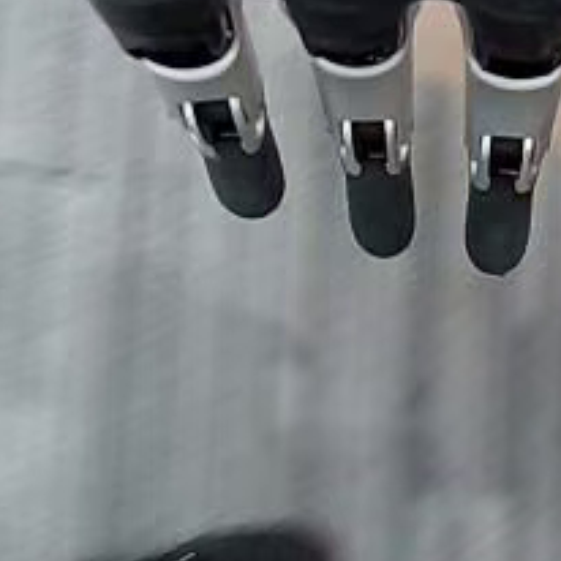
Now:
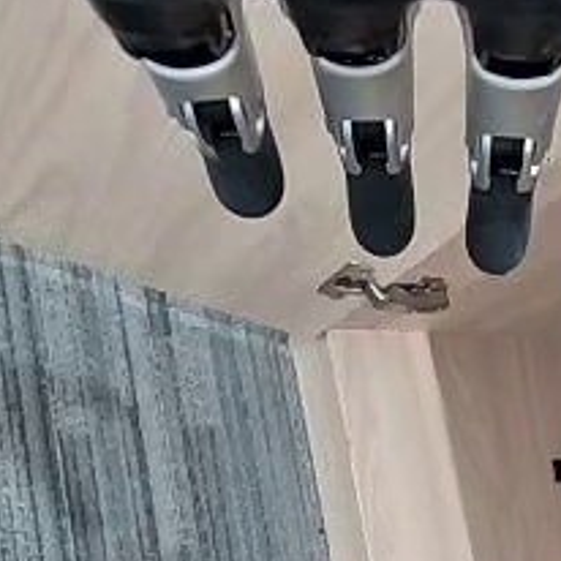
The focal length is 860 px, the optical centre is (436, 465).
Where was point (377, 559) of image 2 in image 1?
out of view
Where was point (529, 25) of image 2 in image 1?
on the gripper
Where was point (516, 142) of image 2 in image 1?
on the gripper
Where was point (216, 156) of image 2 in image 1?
on the gripper
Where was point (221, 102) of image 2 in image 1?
on the gripper
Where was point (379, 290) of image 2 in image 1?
out of view
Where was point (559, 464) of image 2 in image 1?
out of view
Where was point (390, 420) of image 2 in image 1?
out of view
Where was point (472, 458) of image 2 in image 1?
out of view
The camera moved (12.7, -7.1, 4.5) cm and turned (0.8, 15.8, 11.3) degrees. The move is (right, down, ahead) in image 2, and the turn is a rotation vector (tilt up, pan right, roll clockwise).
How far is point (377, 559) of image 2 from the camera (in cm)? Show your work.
In image 1: out of view, so can't triangulate
Depth ~ 69.0 cm
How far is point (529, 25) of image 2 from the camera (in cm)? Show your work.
In image 1: it moves with the camera, so can't triangulate
Depth ~ 11.8 cm
